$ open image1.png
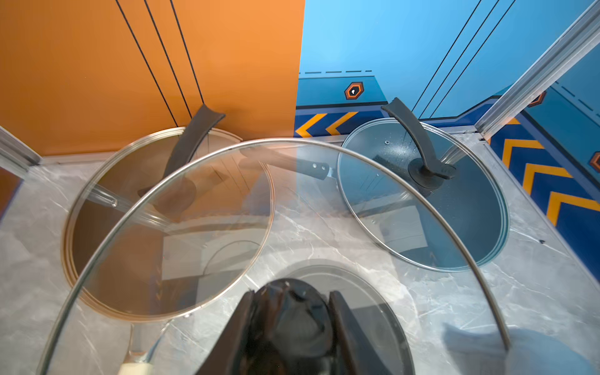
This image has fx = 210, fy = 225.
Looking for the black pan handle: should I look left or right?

right

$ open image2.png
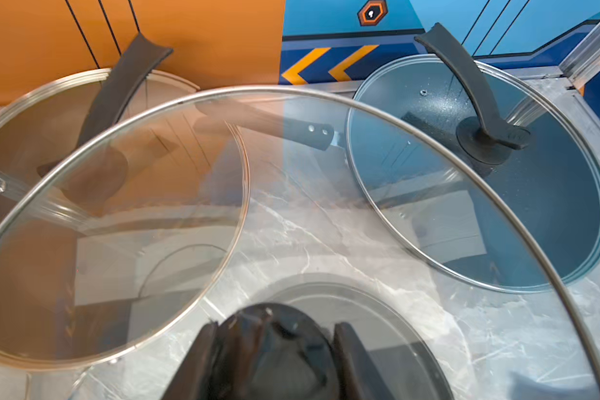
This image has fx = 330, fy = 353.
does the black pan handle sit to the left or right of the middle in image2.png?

right

